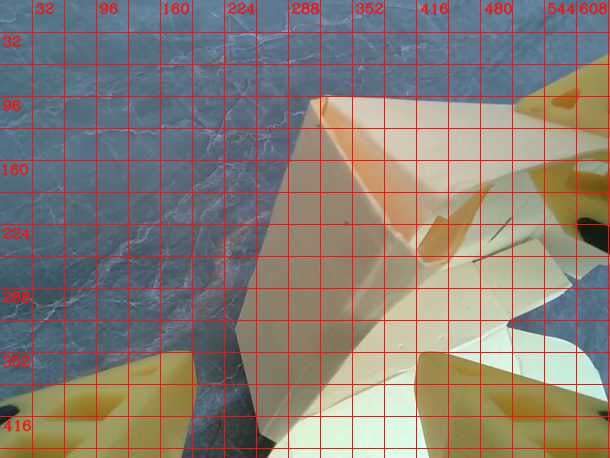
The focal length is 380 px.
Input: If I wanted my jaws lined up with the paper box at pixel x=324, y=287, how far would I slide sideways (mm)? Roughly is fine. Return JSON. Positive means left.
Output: {"left_mm": -4}
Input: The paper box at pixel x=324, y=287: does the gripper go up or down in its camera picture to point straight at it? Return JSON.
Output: {"answer": "up"}
